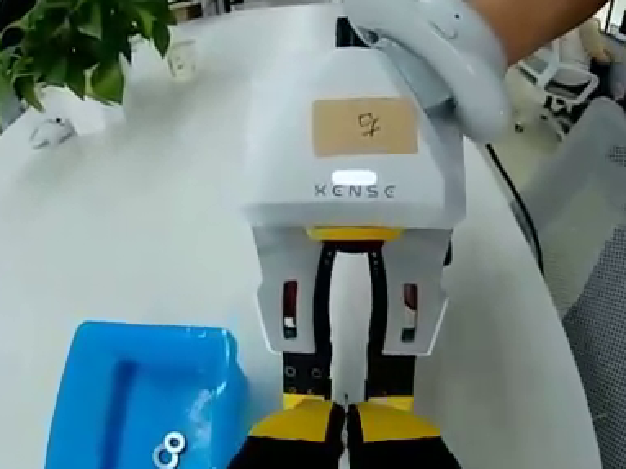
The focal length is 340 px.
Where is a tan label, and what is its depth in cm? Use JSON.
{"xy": [352, 126], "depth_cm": 8.1}
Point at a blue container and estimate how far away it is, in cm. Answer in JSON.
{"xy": [141, 383], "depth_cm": 20.8}
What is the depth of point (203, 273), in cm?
28.2
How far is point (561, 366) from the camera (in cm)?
21.6
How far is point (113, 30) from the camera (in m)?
0.33
